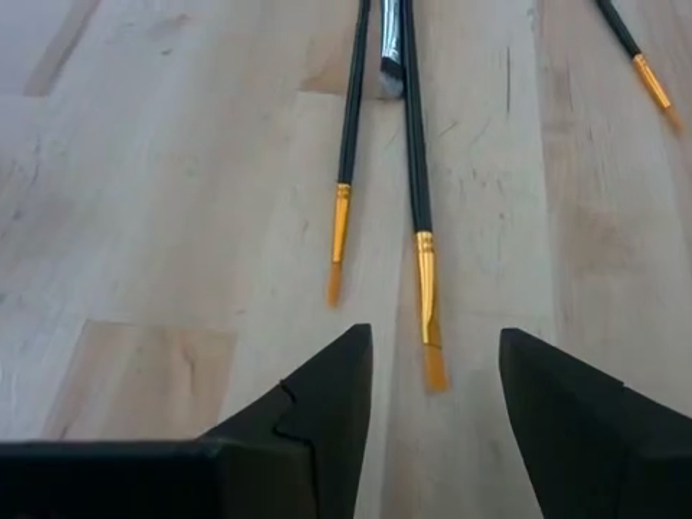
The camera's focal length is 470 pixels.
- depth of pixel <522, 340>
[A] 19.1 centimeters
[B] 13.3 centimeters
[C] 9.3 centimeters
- C
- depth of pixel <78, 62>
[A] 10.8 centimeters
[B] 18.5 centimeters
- B
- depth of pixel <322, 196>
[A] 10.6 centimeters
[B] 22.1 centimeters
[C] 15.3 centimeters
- C
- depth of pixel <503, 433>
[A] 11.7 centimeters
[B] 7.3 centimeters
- A
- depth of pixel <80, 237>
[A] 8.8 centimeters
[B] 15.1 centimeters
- B
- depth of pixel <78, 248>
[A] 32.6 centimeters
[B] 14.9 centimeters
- B
